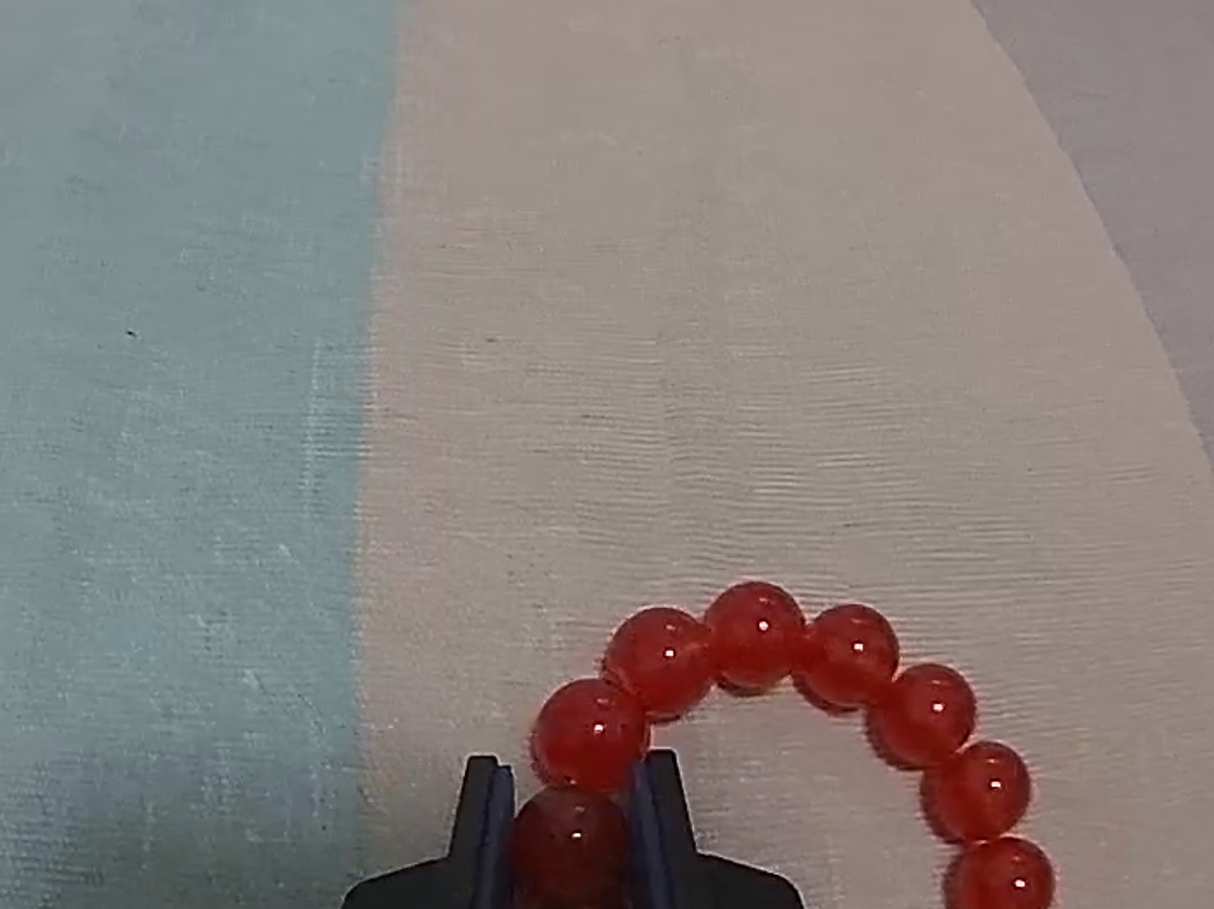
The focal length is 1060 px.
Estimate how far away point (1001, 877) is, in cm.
12.5
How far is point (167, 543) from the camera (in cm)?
13.6
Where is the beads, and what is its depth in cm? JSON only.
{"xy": [756, 641], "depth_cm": 13.5}
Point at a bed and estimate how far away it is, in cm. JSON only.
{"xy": [162, 379], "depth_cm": 14.8}
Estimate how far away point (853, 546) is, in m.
0.151
